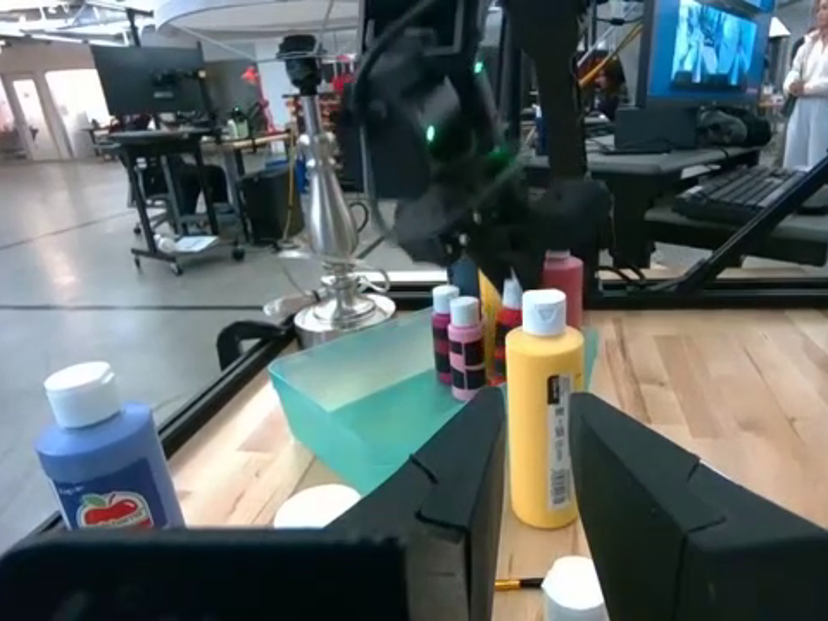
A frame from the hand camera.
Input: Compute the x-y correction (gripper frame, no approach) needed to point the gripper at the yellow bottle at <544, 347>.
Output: 2.5cm to the right, 8.0cm down
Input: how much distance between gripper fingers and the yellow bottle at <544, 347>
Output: about 23.6cm
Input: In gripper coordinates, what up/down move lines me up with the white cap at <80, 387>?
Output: 6.7cm down
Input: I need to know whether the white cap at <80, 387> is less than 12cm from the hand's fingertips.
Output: no
